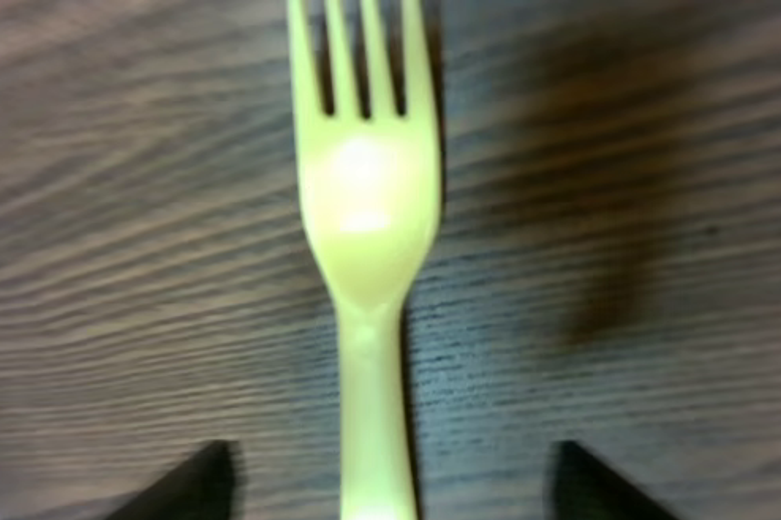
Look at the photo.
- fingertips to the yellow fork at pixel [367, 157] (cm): 5.7
